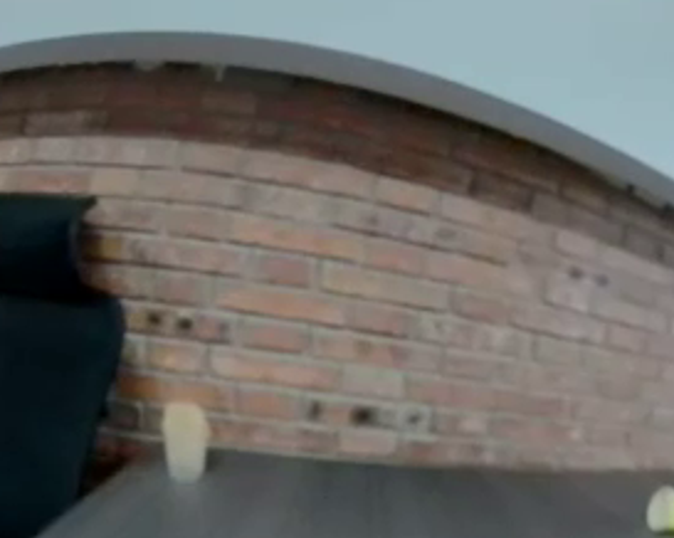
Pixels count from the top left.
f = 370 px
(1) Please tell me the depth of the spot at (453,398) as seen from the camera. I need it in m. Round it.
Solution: 0.63 metres
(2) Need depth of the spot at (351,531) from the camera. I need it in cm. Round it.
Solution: 40 centimetres
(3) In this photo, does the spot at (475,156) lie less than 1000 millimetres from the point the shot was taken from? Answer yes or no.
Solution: yes
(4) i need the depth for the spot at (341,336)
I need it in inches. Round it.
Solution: 26 inches
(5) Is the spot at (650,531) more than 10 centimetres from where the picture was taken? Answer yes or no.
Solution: yes
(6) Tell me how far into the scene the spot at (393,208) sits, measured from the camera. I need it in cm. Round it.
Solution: 69 centimetres
